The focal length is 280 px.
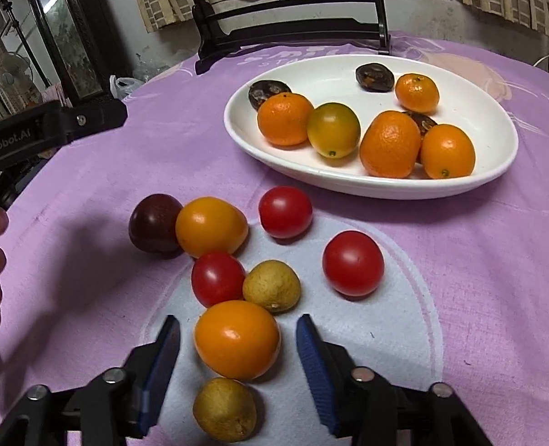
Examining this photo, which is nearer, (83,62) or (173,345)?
(173,345)

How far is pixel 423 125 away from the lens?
17.0cm

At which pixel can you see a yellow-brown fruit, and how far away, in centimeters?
[226, 408], 8.5 centimeters

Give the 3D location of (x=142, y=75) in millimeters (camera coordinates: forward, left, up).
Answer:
(1297, 708, 861)

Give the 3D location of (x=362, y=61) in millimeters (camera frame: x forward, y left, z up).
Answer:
(287, -111, 197)

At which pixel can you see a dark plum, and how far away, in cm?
(155, 222), 15.3 cm

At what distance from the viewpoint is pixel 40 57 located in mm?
1174

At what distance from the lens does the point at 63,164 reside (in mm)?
320

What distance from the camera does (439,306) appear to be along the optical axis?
0.388 ft

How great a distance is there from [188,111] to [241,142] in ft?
0.633

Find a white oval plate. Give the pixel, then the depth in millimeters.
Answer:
(358, 181), 135 millimeters

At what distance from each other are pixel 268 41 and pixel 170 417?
0.569 metres

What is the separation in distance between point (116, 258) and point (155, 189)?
0.073m

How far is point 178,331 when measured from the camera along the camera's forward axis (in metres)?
0.110

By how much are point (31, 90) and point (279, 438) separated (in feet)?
8.605

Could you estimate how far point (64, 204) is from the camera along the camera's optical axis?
253 mm

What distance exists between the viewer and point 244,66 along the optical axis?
40.9 centimetres

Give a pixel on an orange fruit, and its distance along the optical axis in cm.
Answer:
(237,340), 9.8 cm

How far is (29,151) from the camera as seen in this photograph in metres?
0.074

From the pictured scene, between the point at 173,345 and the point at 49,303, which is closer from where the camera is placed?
the point at 173,345

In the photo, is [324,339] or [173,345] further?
[324,339]
